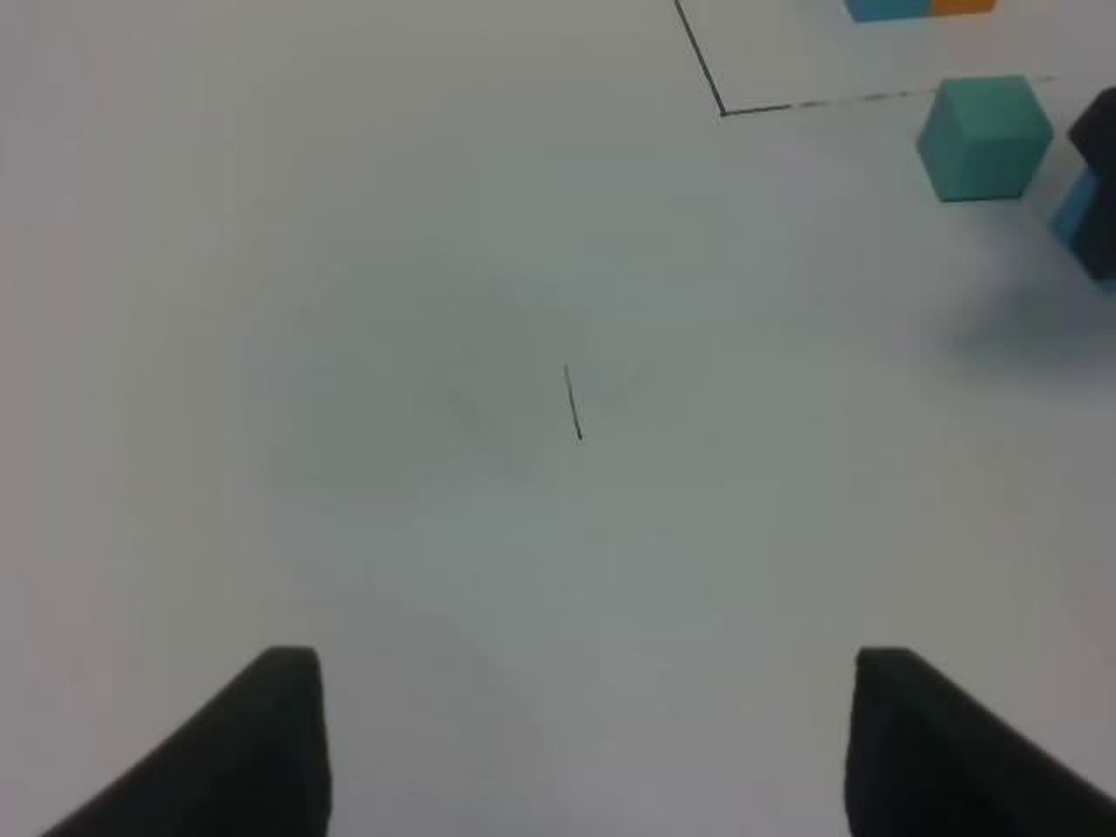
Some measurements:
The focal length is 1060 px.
**Question:** Ignore everything else; how wide is the teal-green block?
**Answer:** 0.058 m

**Question:** how far away is the teal-green block from the camera in this shot
**Answer:** 0.436 m

